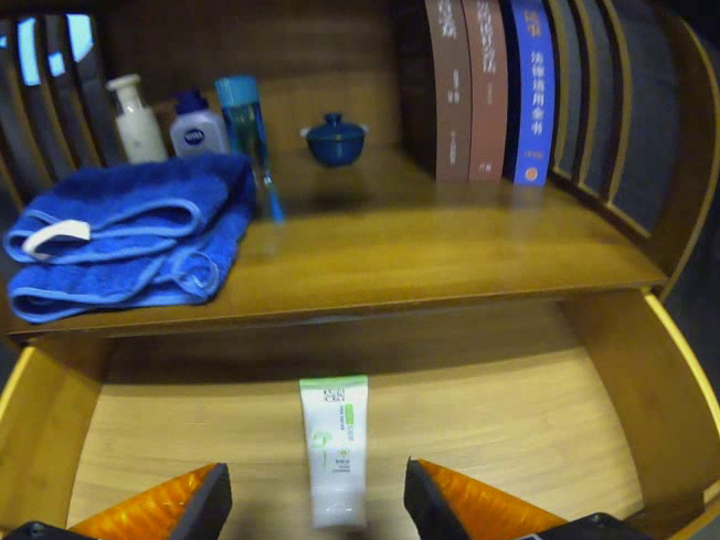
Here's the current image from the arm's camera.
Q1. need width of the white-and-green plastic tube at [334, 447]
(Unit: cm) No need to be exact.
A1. In reality, the white-and-green plastic tube at [334, 447] is 4 cm wide.

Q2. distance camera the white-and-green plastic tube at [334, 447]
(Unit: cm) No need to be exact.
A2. The depth of the white-and-green plastic tube at [334, 447] is 25 cm.

